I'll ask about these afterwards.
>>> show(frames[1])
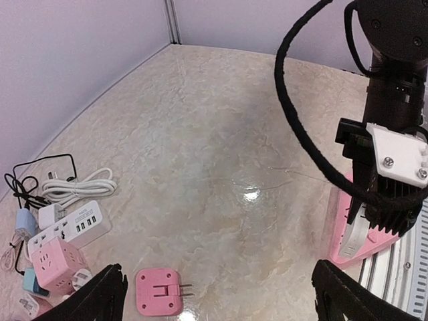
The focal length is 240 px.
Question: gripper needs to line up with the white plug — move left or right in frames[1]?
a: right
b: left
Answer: b

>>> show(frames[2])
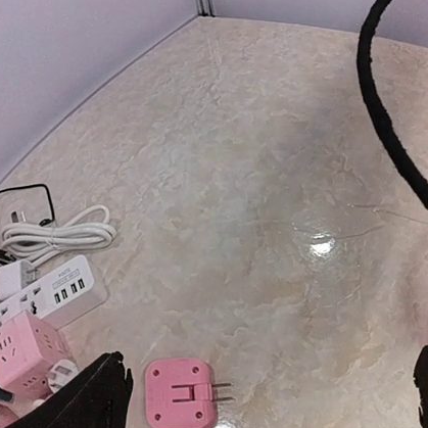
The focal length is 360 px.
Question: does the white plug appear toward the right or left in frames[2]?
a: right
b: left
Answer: b

